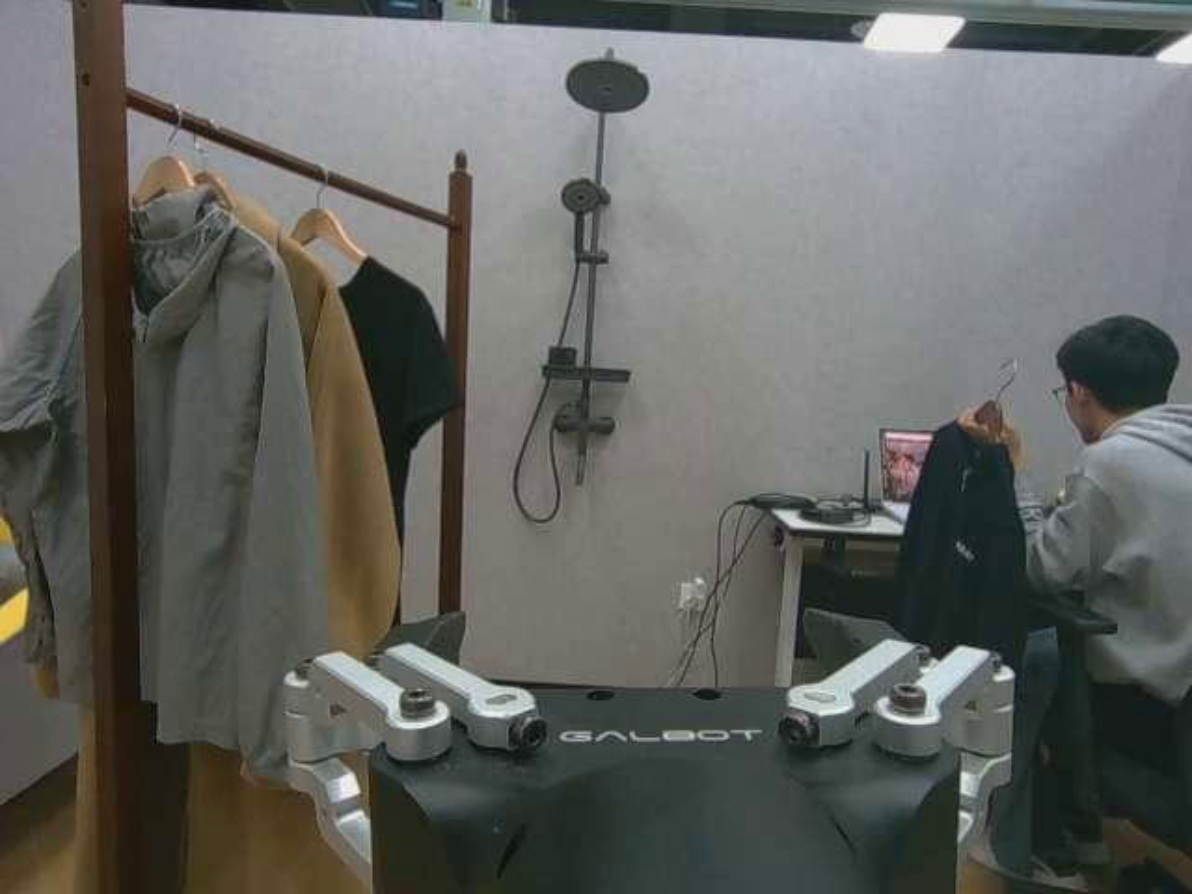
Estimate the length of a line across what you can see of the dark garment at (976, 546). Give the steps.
Actual size ≈ 26.1 cm
Opposite edges: (903, 549), (1024, 545)
Size in the image = √((1024 - 903)² + (549 - 545)²) = 121 px
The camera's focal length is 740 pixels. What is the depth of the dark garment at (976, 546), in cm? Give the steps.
Depth = focal length · actual size / size in the image = 740 · 26.1 / 121 = 159.6 cm
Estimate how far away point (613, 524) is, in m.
2.491
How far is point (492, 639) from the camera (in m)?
2.540
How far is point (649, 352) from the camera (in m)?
2.430
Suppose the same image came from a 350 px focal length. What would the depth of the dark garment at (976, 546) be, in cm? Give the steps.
Depth = focal length · actual size / size in the image = 350 · 26.1 / 121 = 75.5 cm
